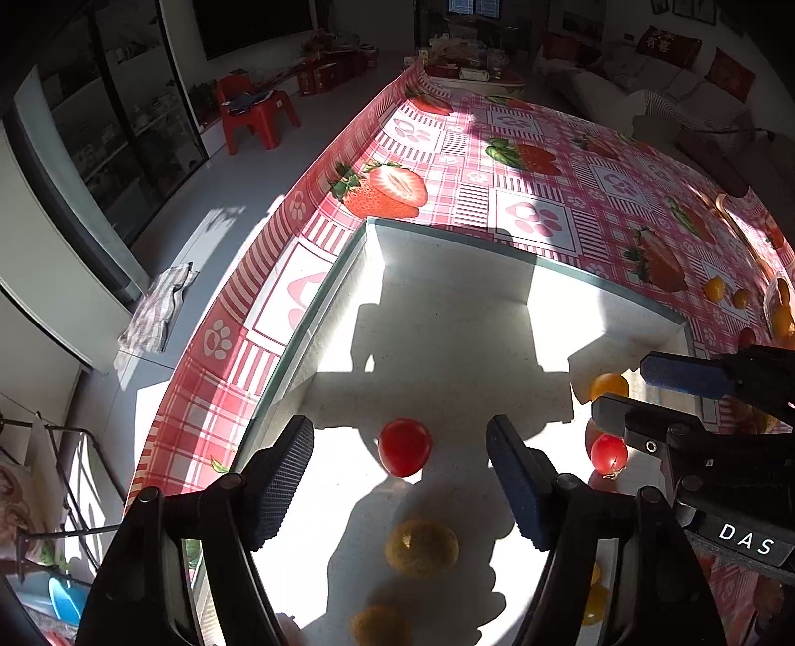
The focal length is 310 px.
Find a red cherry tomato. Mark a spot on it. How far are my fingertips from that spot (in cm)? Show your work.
Where the fingertips would meet: pixel (400, 419), depth ≈ 13.1 cm
Red cherry tomato: pixel (404, 440), depth ≈ 11.4 cm
Ahead = object depth - fingertip depth = 11.4 - 13.1 = -1.7 cm
Right of the fingertips ≈ 0.2 cm
Down from the fingertips ≈ 0.4 cm
Straight-line distance = √(ahead² + right² + down²) = √((-1.7)² + 0.2² + 0.4²) = 1.8 cm
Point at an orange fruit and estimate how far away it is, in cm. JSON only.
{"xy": [611, 382], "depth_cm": 12.7}
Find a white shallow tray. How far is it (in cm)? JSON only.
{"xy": [445, 330], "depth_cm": 15.7}
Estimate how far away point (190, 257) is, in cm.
100.2
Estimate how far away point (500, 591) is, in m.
0.094
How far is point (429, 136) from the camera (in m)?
0.285
